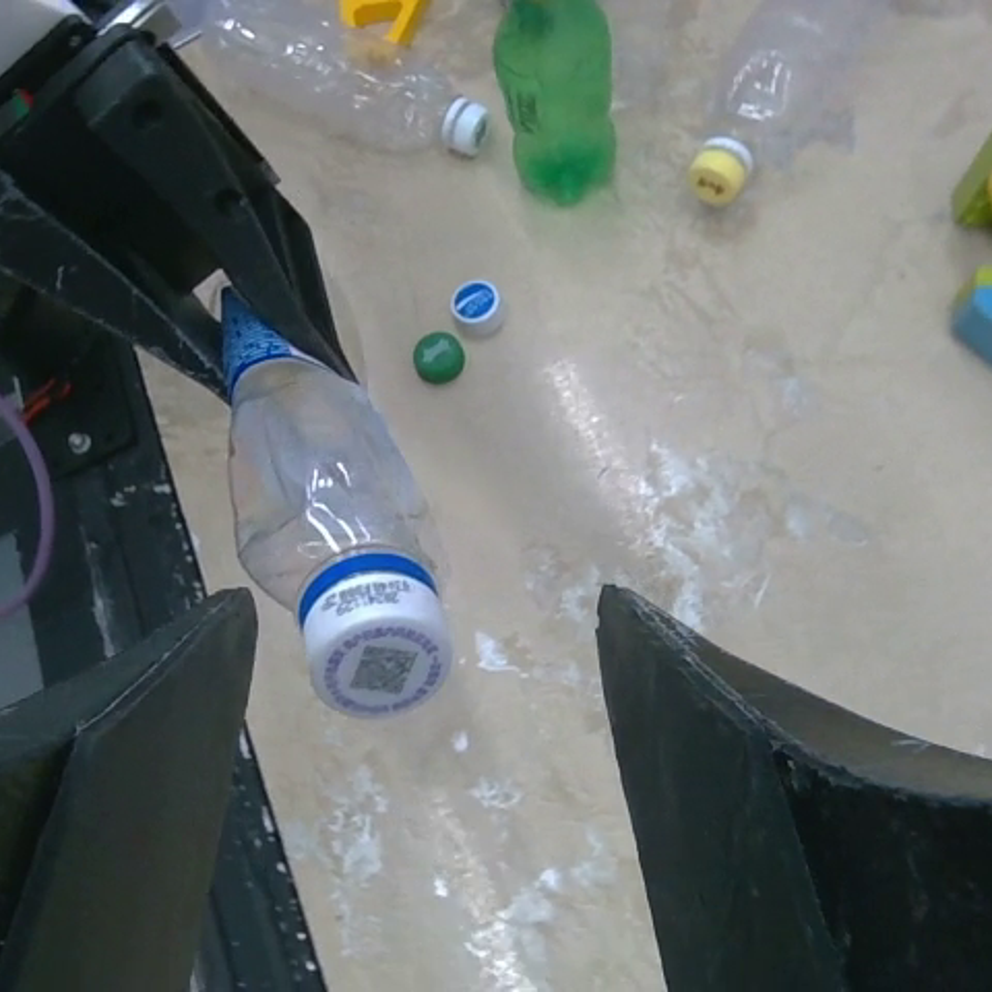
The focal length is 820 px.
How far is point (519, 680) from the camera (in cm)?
41.8
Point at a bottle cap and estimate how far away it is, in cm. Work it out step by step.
Pixel: (466, 125)
Opposite edges: (456, 151), (475, 103)
Apparent span = sqrt((475 - 456)^2 + (151 - 103)^2) = 52 px
Physical span ≈ 3.0 cm
Depth = focal length * physical span / apparent span = 820 * 3.0 / 52 = 47.3 cm
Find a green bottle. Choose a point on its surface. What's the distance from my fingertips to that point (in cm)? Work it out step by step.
Where the fingertips would meet: pixel (421, 606), depth ≈ 14.9 cm
Green bottle: pixel (552, 42), depth ≈ 39.7 cm
Ahead = object depth - fingertip depth = 39.7 - 14.9 = 24.8 cm
Right of the fingertips ≈ 6.2 cm
Down from the fingertips ≈ -24.7 cm
Distance = sqrt(ahead^2 + right^2 + down^2) = sqrt(24.8^2 + 6.2^2 + (-24.7)^2) = 35.5 cm
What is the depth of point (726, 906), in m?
0.08
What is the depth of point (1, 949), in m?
0.07
